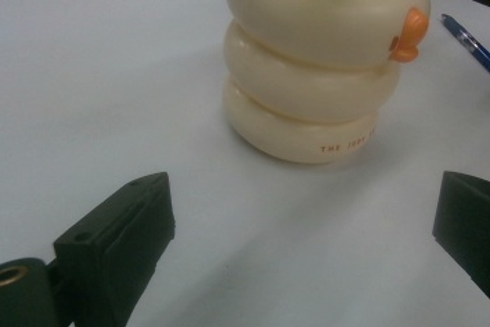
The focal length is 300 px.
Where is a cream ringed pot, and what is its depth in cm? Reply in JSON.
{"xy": [313, 76], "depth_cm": 14.1}
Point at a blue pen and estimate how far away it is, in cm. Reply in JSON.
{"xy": [472, 46], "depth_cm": 34.4}
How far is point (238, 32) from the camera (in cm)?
14.9
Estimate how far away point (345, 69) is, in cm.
13.9
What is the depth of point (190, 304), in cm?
12.7
